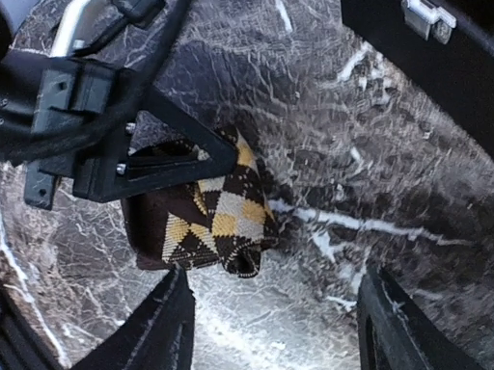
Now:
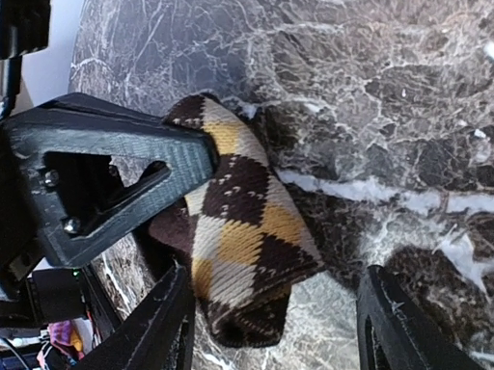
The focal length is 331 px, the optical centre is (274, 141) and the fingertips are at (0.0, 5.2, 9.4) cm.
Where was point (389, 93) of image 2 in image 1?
[298, 160]
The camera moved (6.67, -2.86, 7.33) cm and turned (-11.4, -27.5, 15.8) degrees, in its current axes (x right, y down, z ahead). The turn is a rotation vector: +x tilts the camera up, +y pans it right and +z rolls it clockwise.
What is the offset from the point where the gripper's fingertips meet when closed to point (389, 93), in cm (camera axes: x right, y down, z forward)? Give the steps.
Match in image 1: (298, 160)
Lens distortion: small
With the camera's turn undone = (298, 160) rotated by (11.4, 27.5, -15.8) degrees = (473, 57)
Parallax in x = 473 - 389 = 84 px
Pixels from centre = 473 - 274 = 199 px
Depth = (focal length * move right - pixels from centre * move ahead) / parallax = (331 * 6.67 - 199 * 7.33) / 84 = (2207.77 - 1458.67) / 84 = 749.1 / 84 = 8.9 cm
Right of the camera ≈ 3.3 cm
Down from the camera ≈ -1.3 cm
From the fingertips = (right, down, depth) - fingertips = (3.3, -1.3, 8.9) - (0.0, 5.2, 9.4) = (3.3, -6.5, -0.5) cm
Would the fingertips close on that exact spot? no
